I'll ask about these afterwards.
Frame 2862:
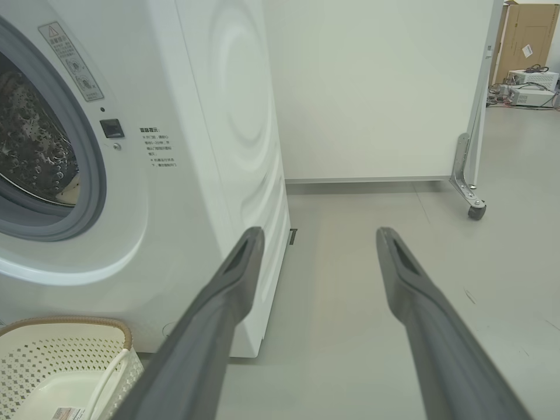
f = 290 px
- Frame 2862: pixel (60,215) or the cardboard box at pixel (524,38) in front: pixel (60,215)
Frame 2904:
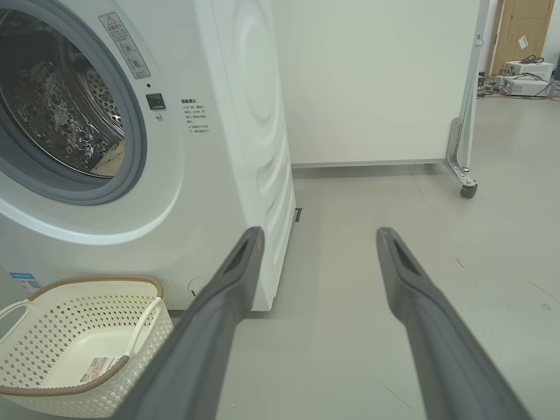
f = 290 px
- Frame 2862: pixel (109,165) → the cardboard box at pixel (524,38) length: 127.1 inches
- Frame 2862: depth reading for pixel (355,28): 31.0 inches
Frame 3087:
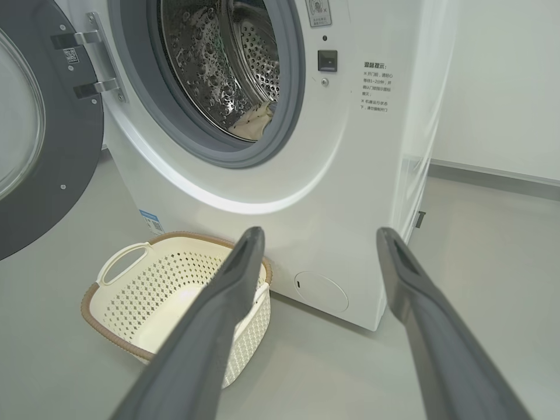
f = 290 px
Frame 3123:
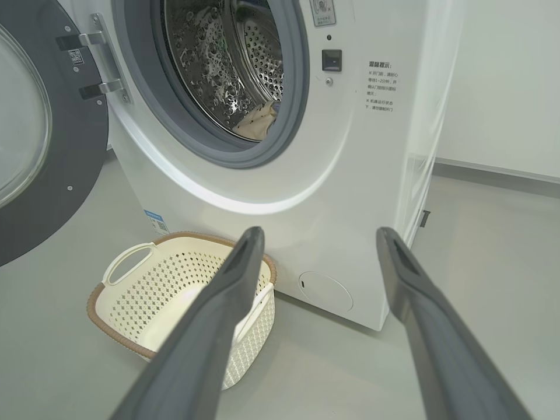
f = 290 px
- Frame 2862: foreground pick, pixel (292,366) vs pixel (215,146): pixel (215,146)
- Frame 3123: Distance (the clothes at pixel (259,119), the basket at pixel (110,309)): 17.4 inches
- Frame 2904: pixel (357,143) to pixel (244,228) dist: 27.9 inches
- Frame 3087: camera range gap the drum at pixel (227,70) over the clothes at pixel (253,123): 4.8 inches
